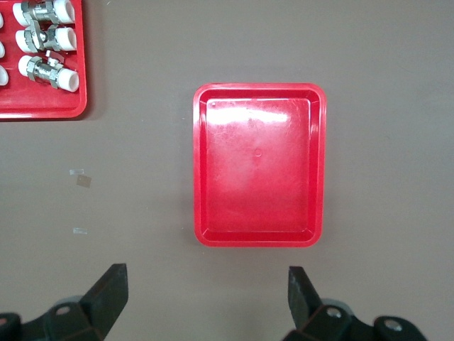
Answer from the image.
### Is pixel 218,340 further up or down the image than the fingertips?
Down

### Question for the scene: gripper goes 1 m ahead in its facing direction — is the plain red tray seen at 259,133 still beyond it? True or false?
False

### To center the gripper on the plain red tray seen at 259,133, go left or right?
Right

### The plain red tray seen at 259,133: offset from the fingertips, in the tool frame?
Right: 0.078 m, up: 0.091 m, forward: 0.423 m

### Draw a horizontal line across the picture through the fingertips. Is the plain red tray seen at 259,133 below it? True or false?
False

